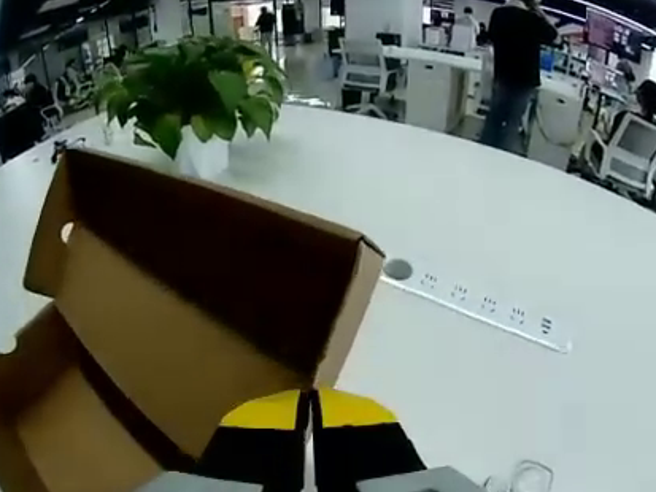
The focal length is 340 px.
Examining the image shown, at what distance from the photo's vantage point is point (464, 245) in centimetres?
47.1

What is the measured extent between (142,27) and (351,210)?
670.7 cm

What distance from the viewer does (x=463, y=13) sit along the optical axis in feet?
15.196

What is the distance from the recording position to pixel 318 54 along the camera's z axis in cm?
458.5

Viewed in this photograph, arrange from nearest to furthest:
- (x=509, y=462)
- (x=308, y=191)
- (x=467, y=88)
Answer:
(x=509, y=462)
(x=308, y=191)
(x=467, y=88)

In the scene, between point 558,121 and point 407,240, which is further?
point 558,121

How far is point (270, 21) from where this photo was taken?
198.81 inches

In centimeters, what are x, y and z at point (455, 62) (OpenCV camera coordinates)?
(114.3, -160.9, 248.4)

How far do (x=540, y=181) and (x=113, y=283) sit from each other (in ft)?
2.650

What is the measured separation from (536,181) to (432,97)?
7.889 feet

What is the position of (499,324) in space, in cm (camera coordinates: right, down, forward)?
(20.5, 9.3, 35.4)

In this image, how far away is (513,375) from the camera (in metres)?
0.298

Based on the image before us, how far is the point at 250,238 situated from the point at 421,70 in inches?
118.56

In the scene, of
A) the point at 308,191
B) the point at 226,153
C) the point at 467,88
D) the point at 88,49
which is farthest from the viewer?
the point at 88,49

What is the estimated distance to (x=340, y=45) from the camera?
112.15 inches

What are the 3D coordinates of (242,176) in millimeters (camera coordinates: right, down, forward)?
(-171, -139, 647)

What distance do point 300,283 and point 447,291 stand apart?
0.296m

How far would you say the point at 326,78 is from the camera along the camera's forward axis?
415.9 centimetres

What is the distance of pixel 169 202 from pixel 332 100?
4.076 metres

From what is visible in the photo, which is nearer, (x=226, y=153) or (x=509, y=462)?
(x=509, y=462)

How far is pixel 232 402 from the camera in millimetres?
154

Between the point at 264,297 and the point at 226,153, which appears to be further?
the point at 226,153

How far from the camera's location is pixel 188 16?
15.781ft
